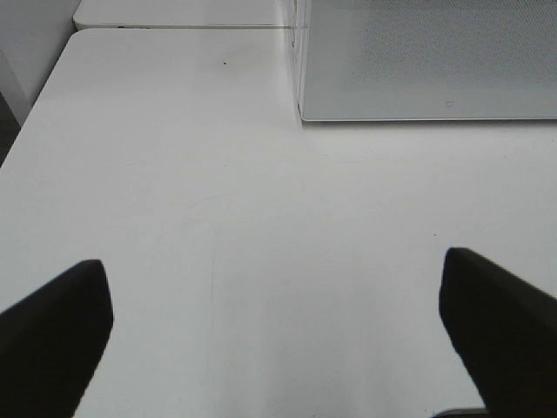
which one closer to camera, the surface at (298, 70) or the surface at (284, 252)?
the surface at (284, 252)
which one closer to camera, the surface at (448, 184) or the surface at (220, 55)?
the surface at (448, 184)
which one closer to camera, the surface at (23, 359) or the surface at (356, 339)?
the surface at (23, 359)
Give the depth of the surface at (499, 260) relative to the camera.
0.426 m
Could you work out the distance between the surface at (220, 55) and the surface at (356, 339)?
0.489 m
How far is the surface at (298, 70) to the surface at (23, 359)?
0.515 m
